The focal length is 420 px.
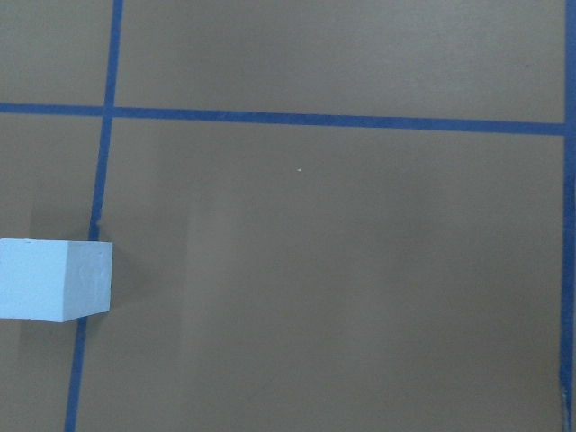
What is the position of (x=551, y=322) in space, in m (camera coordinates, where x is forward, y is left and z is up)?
(0.317, -0.201, -0.083)

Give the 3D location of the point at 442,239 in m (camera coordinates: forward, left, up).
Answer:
(0.332, -0.123, -0.020)

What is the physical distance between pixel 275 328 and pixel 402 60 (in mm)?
248

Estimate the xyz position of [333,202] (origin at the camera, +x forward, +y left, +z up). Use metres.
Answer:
(0.346, -0.038, 0.010)

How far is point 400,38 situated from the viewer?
35.1 centimetres

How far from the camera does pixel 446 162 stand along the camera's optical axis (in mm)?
337

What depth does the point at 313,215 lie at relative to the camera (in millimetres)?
347

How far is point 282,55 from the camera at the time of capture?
0.36 metres

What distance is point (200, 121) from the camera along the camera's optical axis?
367 millimetres

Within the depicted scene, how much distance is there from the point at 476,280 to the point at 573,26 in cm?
22.1

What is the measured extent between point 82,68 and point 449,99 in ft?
1.08

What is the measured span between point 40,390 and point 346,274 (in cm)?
28.7

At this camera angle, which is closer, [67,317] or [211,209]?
[67,317]

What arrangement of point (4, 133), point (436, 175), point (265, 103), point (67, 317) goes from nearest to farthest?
point (67, 317) → point (436, 175) → point (265, 103) → point (4, 133)

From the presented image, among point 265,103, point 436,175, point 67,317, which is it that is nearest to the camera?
point 67,317

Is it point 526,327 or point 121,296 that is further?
point 121,296

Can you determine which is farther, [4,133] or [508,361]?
[4,133]

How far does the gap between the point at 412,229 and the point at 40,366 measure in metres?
0.34

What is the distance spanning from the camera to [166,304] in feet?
1.17

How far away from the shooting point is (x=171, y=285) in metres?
0.36

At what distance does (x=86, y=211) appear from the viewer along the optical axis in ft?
1.22

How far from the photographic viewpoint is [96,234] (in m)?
0.37

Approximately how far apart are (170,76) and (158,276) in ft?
0.59
